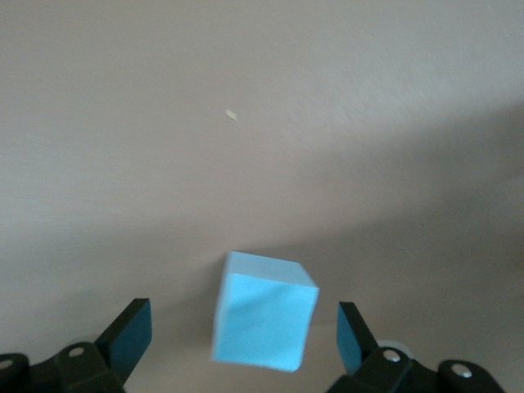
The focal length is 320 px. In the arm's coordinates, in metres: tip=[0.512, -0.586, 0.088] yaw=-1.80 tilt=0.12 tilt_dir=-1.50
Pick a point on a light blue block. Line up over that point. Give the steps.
Light blue block: pixel (268, 295)
Going straight down, the gripper lands at: (242, 298)
Gap right in the image ≈ 0.016 m
Gap up in the image ≈ 0.002 m
Image right, in the arm's axes = (cos(yaw), sin(yaw)) = (cos(-1.80), sin(-1.80)) = (-0.227, -0.974)
Image up, in the arm's axes = (-sin(yaw), cos(yaw)) = (0.974, -0.227)
Move = gap right * image right + gap up * image up = 0.016 * (-0.227, -0.974) + 0.002 * (0.974, -0.227) = (-0.002, -0.016) m
Target = tip + move = (0.512, -0.586) + (-0.002, -0.016) = (0.510, -0.602) m
Length of the move = sqrt((-0.002)^2 + (-0.016)^2) = 0.016 m
Already lined up (within 0.02 m)? 0.016 < 0.02, so yes
